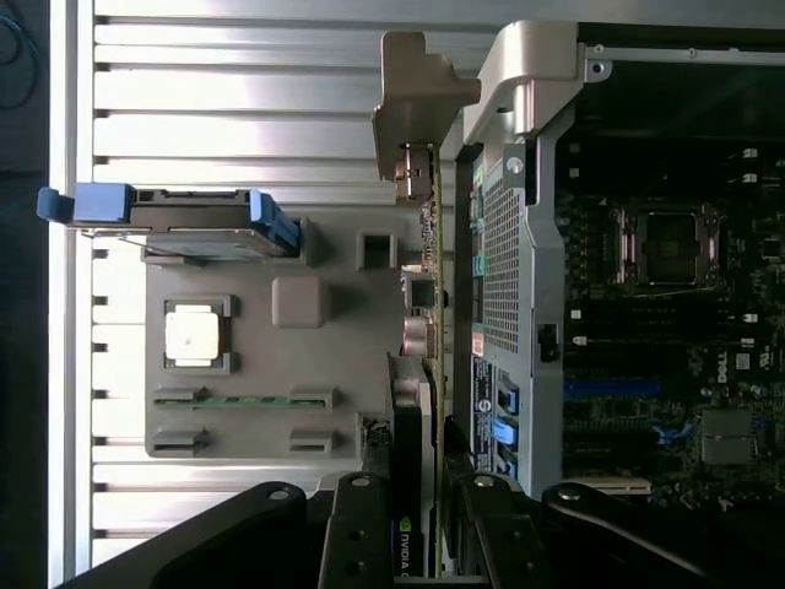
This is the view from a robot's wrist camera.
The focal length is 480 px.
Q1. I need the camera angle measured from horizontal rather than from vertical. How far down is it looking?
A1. 89 degrees

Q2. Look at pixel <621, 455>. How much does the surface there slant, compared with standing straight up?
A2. 88 degrees

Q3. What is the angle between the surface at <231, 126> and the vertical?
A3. 90 degrees

